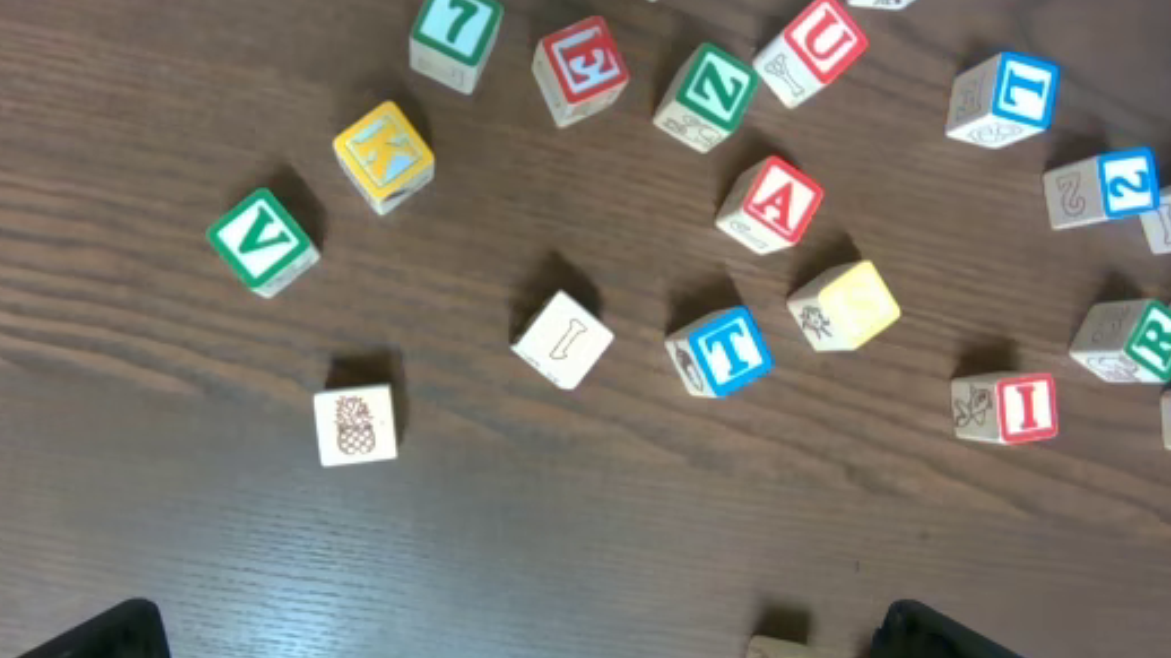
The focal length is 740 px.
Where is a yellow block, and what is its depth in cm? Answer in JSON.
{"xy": [857, 304], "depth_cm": 32.2}
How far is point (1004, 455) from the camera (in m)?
0.366
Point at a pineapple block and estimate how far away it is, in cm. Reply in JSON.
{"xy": [356, 428], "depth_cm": 29.4}
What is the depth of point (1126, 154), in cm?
33.8
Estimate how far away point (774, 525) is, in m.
0.351
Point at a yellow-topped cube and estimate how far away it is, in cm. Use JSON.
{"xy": [385, 157], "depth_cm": 29.3}
